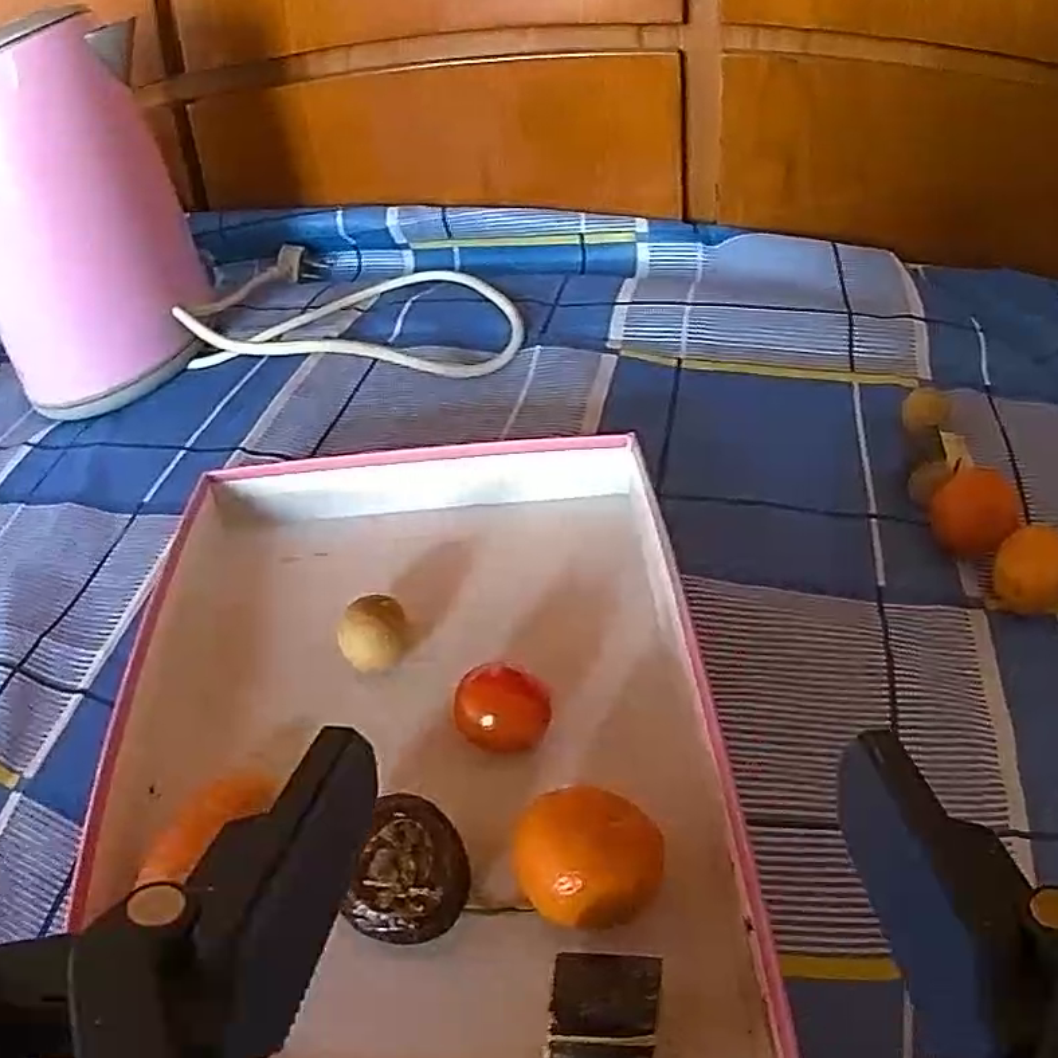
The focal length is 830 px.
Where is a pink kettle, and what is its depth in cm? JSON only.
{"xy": [70, 223], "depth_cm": 37.0}
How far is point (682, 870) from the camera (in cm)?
22.4
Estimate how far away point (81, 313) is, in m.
0.397
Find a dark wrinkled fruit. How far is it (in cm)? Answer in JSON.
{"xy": [412, 865], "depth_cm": 20.2}
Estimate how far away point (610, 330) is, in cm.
46.1
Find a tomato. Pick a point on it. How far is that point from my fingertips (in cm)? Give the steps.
Where the fingertips would meet: pixel (602, 733), depth: about 13.1 cm
Tomato: pixel (502, 708), depth: about 24.7 cm
Forward = object depth - fingertip depth = 24.7 - 13.1 = 11.6 cm
Right of the fingertips: about -3.1 cm
Down from the fingertips: about 2.3 cm
Distance = sqrt(forward^2 + right^2 + down^2) = sqrt(11.6^2 + (-3.1)^2 + 2.3^2) = 12.2 cm
